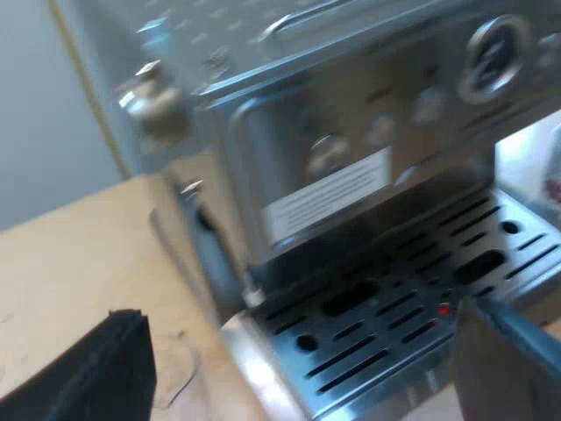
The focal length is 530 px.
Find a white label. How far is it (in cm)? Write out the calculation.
Pixel: (330, 197)
Edges: (266, 228), (390, 161)
Span in the image = √((390 − 266)² + (228 − 161)²) = 141 px
Real span ≈ 7.3 cm
Depth = focal length × real span / span in the image = 530 × 7.3 / 141 = 27.4 cm
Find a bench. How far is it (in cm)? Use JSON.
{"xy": [70, 255], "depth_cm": 60.4}
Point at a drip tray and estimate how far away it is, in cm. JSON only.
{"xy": [387, 324], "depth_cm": 42.8}
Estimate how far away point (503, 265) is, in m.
0.46
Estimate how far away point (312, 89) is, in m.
0.22
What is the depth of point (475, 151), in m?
0.30
